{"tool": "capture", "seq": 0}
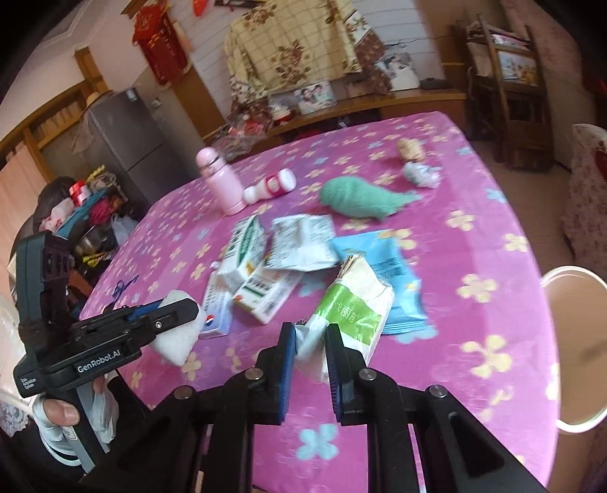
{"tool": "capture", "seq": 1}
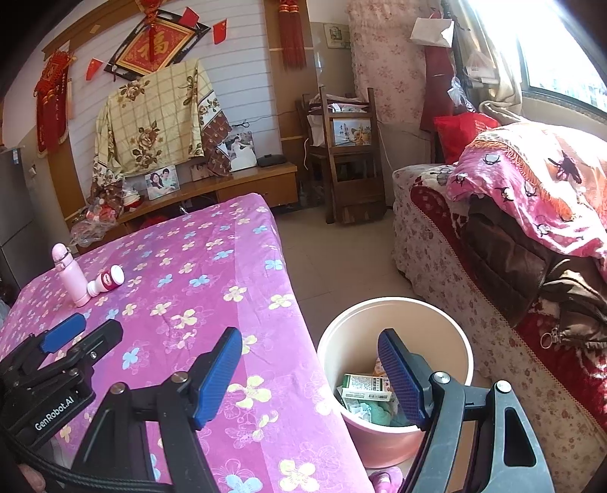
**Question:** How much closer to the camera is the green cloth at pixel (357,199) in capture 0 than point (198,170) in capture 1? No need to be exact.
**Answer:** 120 cm

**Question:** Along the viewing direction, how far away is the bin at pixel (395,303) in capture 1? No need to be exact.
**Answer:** 43 cm

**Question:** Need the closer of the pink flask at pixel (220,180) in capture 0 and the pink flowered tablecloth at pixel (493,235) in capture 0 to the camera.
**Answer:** the pink flowered tablecloth

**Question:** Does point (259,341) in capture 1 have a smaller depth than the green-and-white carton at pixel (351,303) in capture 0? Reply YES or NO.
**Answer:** NO

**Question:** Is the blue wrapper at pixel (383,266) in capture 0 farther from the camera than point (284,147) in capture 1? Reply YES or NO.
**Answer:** NO

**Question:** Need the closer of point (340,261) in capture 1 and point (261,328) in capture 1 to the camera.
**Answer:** point (261,328) in capture 1

